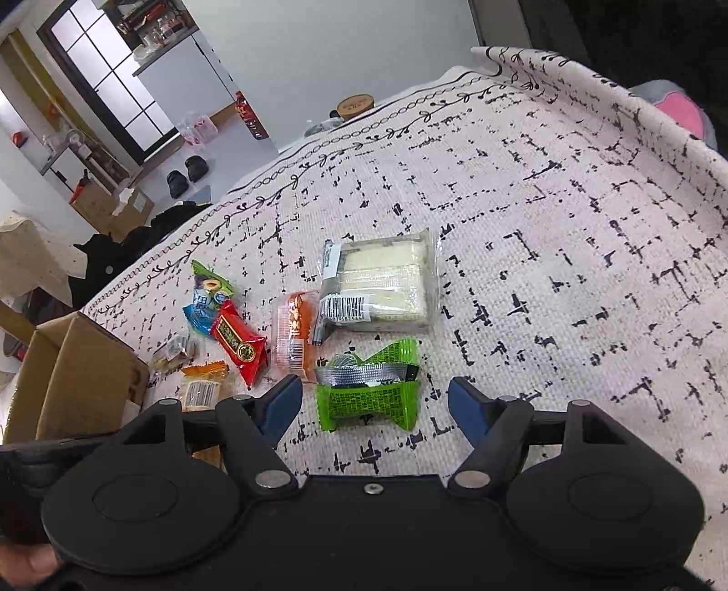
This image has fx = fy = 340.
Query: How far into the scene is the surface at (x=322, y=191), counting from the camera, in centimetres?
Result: Approximately 28.7 centimetres.
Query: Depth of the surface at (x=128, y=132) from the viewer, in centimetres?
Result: Approximately 220.6 centimetres.
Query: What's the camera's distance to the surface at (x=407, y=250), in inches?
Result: Approximately 7.5 inches.
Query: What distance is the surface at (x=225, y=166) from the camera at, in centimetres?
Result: Approximately 155.0 centimetres.
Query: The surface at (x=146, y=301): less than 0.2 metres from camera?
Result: No.
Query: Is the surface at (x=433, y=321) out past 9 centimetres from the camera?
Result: Yes.
